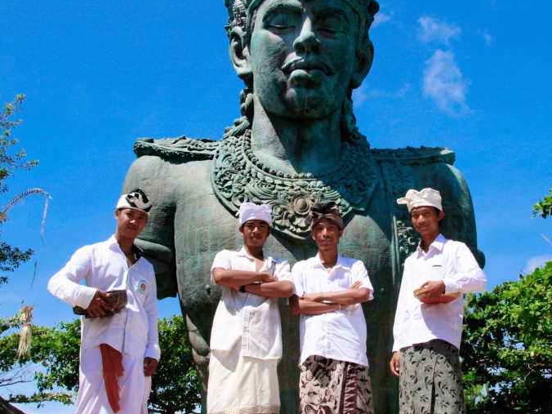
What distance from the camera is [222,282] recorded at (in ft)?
15.0

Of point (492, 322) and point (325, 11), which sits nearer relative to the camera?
point (325, 11)

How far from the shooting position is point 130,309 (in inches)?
177

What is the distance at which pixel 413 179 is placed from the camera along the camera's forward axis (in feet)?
20.8

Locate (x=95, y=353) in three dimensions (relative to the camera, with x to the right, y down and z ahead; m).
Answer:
(-0.98, 0.80, 4.35)

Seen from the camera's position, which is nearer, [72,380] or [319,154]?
[319,154]

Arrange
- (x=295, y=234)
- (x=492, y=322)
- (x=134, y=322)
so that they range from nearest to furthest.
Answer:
(x=134, y=322) → (x=295, y=234) → (x=492, y=322)

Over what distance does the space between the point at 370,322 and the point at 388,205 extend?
3.16 feet

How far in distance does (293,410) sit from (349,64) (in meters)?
2.75

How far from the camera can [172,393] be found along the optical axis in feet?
87.5

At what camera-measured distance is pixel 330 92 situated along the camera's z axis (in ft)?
20.1

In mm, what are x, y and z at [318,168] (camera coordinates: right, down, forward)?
(344, -313, 6281)

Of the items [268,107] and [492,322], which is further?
[492,322]

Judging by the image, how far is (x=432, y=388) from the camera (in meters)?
4.23

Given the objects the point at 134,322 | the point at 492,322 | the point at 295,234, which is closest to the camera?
the point at 134,322

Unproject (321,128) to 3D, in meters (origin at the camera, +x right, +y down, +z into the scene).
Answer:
(0.38, -0.65, 6.38)

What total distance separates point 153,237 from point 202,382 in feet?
3.94

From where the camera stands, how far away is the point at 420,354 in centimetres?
437

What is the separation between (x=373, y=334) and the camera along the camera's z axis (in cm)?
581

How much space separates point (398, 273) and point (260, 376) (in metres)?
1.91

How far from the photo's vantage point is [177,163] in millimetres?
6477

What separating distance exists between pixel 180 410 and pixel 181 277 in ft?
73.4

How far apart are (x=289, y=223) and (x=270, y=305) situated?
1371 millimetres
